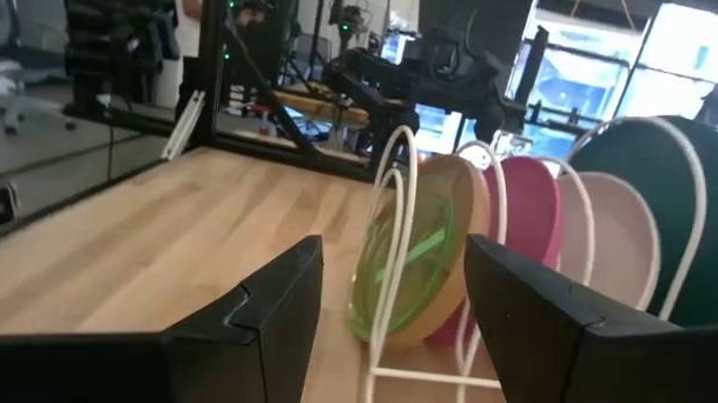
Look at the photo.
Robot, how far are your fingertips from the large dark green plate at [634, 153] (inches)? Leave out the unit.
13.6
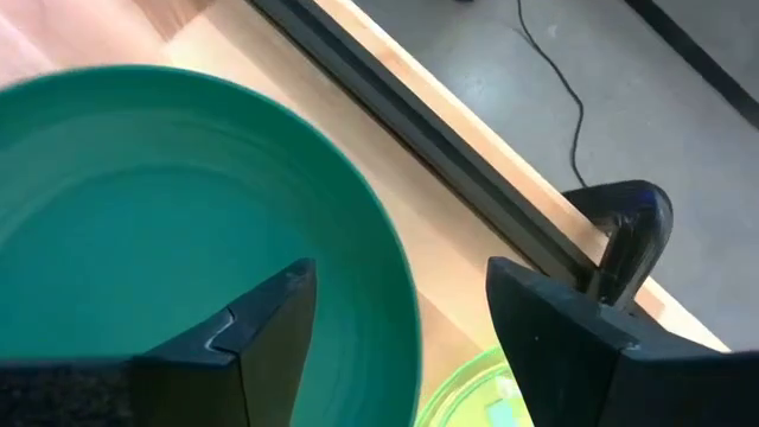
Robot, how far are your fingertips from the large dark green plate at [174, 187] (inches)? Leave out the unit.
5.8
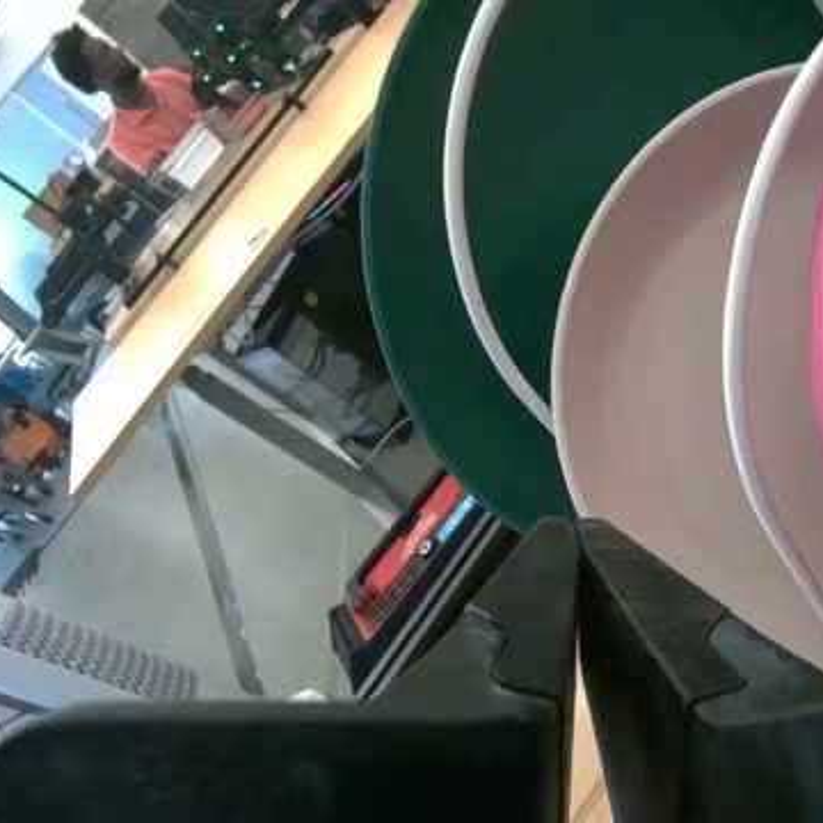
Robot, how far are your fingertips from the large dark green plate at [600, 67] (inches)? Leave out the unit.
7.1
